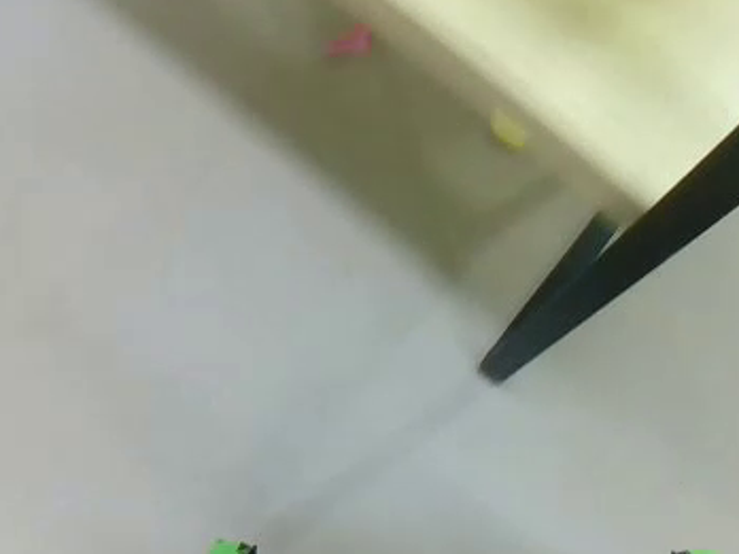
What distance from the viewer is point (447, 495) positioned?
0.292 metres

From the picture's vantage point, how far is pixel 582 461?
0.983ft

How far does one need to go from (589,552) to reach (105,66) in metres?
0.300

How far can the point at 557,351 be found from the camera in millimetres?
312

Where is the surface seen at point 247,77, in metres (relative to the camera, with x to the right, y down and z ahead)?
(-0.055, -0.090, 0.335)

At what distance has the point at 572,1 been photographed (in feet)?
0.541

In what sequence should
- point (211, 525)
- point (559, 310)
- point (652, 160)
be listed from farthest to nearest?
point (211, 525) > point (559, 310) > point (652, 160)

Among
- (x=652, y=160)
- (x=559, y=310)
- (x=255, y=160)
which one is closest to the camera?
(x=652, y=160)

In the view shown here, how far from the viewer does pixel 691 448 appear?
0.304 m

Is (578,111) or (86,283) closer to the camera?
(578,111)

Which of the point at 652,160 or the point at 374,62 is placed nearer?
the point at 652,160

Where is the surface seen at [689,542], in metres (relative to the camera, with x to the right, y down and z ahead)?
(0.136, 0.112, 0.293)

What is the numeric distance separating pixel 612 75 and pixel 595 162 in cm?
2.2

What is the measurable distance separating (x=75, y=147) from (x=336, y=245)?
0.125 meters

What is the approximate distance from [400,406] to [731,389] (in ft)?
0.493

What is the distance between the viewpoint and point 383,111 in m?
0.335

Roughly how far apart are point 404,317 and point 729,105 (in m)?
0.174

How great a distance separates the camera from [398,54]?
0.344 m

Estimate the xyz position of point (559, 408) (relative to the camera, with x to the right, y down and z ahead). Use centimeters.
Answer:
(7.8, 5.4, 30.5)

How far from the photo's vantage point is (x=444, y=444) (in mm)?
298

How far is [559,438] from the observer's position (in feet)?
0.990

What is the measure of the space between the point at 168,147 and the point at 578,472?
22.1cm

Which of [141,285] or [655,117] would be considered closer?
[655,117]
